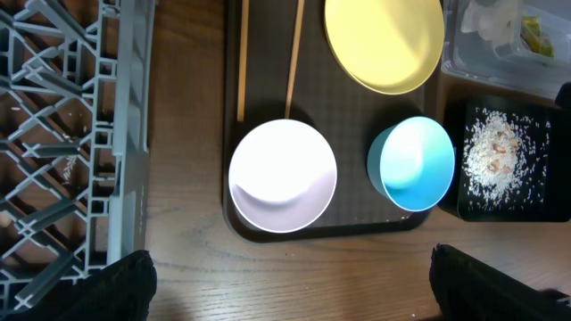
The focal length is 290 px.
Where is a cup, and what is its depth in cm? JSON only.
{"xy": [411, 151], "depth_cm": 40.4}
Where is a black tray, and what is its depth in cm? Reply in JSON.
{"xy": [345, 111], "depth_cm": 37.8}
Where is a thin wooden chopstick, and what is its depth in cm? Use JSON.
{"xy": [296, 38], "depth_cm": 34.9}
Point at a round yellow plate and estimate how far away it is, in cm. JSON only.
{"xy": [385, 32], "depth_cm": 39.1}
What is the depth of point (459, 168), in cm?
40.7
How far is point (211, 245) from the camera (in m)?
0.333
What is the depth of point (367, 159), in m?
0.392
